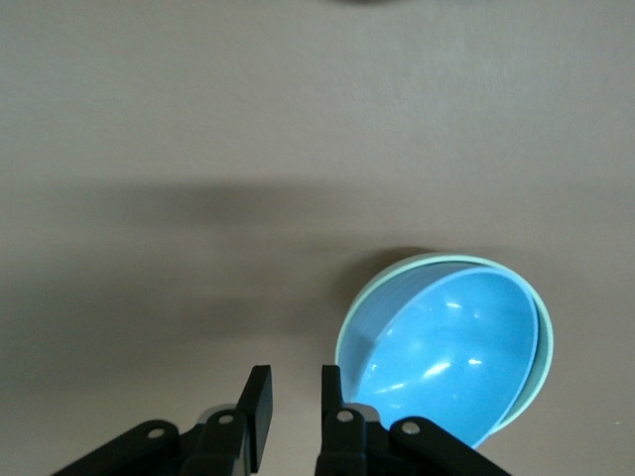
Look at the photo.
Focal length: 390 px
Q: If the hand keeps moving straight where it points, how far until the fingertips are level with the blue bowl at (457, 347) in inches? Roughly is fine. Leave out the unit.
A: 4
Q: is the green bowl at (349, 322) left of the jaws
A: nope
Q: would 1 inch of forward travel leave the gripper short of the green bowl at (349, 322)
A: yep
Q: The gripper needs to line up with the blue bowl at (457, 347); what side-to-side move does that take in inches? Roughly is fine. Leave out the unit. Use signs: + is right.
A: +4
